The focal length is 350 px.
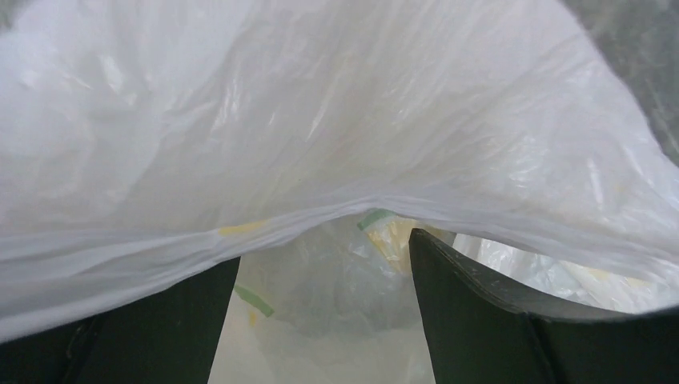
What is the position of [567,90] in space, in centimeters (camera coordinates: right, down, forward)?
(15.0, -6.8, 22.5)

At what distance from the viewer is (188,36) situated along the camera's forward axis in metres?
0.219

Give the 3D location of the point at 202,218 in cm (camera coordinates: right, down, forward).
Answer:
(-8.3, 1.5, 21.1)

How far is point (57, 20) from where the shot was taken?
218 millimetres

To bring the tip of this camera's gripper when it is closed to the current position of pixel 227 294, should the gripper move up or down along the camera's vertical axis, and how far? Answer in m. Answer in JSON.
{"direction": "down", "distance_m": 0.021}

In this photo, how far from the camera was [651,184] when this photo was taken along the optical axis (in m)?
0.222

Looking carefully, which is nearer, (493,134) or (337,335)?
(337,335)

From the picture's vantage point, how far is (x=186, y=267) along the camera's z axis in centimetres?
9.7

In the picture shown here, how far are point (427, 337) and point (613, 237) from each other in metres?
0.171

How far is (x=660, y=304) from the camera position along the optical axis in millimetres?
217

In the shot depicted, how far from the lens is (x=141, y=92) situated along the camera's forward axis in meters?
0.219

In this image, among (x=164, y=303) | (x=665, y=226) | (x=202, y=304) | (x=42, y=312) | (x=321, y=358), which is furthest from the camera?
(x=665, y=226)

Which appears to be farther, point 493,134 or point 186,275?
point 493,134

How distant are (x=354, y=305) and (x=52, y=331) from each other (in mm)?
161

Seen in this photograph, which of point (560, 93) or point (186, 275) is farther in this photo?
point (560, 93)

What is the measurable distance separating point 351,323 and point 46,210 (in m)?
0.186

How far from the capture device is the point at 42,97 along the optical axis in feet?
0.703

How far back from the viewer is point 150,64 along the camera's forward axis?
8.64 inches

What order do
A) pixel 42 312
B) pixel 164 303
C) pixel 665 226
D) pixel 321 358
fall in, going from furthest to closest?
pixel 665 226 → pixel 321 358 → pixel 164 303 → pixel 42 312

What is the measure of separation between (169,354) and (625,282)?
26.1cm

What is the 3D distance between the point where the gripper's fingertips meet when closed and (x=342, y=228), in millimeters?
61

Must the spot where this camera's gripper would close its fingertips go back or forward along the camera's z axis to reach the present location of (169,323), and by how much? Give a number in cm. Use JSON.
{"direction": "back", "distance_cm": 6.1}

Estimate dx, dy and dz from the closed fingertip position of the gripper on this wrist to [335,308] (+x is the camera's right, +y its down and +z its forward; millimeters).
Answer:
(5, 48, 48)

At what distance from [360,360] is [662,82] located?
28.8cm

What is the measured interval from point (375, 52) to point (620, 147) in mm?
173

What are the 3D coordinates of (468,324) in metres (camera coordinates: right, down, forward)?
(0.031, 0.031, 0.083)

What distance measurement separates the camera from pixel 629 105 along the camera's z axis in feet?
0.749
